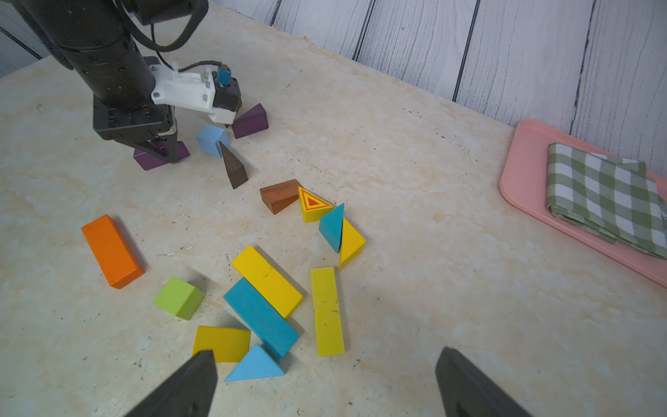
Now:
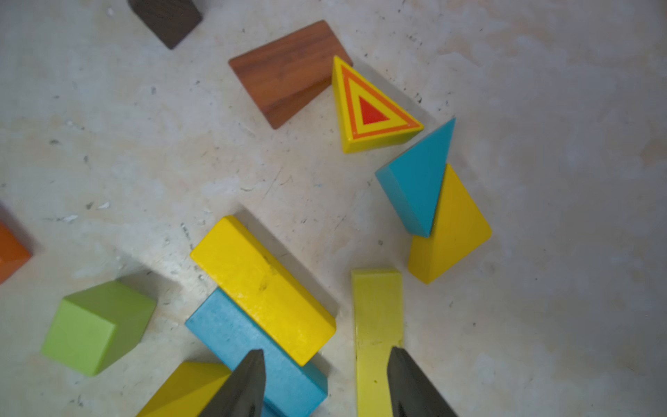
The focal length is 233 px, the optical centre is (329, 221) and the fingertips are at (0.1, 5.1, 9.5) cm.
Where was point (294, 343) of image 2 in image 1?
[280, 305]
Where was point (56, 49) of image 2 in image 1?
[186, 190]
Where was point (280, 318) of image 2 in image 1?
[273, 291]
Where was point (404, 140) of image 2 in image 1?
[327, 212]
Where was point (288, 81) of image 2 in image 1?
[281, 195]
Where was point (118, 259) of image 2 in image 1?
[189, 272]
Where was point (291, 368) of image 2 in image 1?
[279, 318]
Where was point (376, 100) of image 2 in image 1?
[313, 198]
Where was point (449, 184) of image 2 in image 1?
[344, 223]
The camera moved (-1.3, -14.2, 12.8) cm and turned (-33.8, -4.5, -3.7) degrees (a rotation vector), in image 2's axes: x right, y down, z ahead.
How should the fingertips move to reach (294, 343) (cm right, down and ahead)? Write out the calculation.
Match in image 1: (280, 305)
Lens distortion: small
With the camera's turn undone = (280, 305) rotated by (33.8, 4.5, 3.7) degrees = (300, 160)
Shift in y = 160 - 343 = -183 px
Pixels from centre = 160 - 221 = -61 px
Depth = (focal length × move down - pixels from centre × move ahead) / shift = (233 × (-14.2) - (-61) × 12.8) / (-183) = (-3308.6 - (-780.8)) / (-183) = -2527.8 / (-183) = 13.8 cm
Right of the camera ≈ -2.0 cm
Down from the camera ≈ 6.7 cm
Offset = (right, down, depth) - fingertips = (-2.0, 6.7, 13.8) - (0.1, 5.1, 9.5) = (-2.1, 1.6, 4.3) cm
Is that point where the fingertips would close? no
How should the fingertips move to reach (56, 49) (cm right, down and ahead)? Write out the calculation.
Match in image 1: (186, 190)
Lens distortion: small
With the camera's turn undone = (186, 190) rotated by (33.8, 4.5, 3.7) degrees = (177, 10)
Shift in x = 177 - 56 = 121 px
Pixels from centre = 177 - 329 = -152 px
Depth = (focal length × move right - pixels from centre × move ahead) / shift = (233 × (-1.3) - (-152) × 12.8) / 121 = (-302.9 - (-1945.6)) / 121 = 1642.7 / 121 = 13.6 cm
Right of the camera ≈ -15.8 cm
Down from the camera ≈ -9.4 cm
Offset = (right, down, depth) - fingertips = (-15.8, -9.4, 13.6) - (0.1, 5.1, 9.5) = (-15.9, -14.5, 4.1) cm
Is that point where the fingertips would close? no
